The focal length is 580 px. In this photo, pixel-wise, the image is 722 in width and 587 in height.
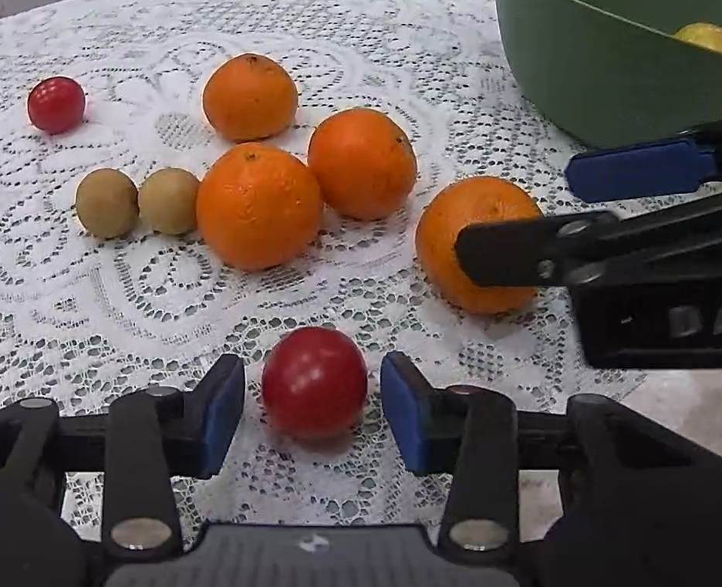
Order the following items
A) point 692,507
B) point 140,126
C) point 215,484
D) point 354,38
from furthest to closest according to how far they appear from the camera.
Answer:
point 354,38 → point 140,126 → point 215,484 → point 692,507

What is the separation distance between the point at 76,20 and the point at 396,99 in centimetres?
28.0

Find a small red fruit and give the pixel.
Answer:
[313,382]

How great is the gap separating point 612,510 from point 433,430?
0.048m

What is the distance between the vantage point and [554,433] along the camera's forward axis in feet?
0.322

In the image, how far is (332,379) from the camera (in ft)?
0.507

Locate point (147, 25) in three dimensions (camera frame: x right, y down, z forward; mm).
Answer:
(-155, -194, 367)

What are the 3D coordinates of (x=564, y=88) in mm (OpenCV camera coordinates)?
(98, -94, 249)

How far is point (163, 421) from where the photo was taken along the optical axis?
0.107m

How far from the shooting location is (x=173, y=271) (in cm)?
20.7

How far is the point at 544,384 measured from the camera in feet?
0.603

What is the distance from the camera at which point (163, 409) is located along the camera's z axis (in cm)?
10.7

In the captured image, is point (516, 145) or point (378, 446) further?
point (516, 145)

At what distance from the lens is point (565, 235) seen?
12.8cm

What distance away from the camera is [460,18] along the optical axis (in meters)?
0.390

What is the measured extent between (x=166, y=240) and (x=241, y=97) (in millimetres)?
77

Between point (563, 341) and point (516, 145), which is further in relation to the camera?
point (516, 145)

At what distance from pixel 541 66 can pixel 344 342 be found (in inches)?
6.97
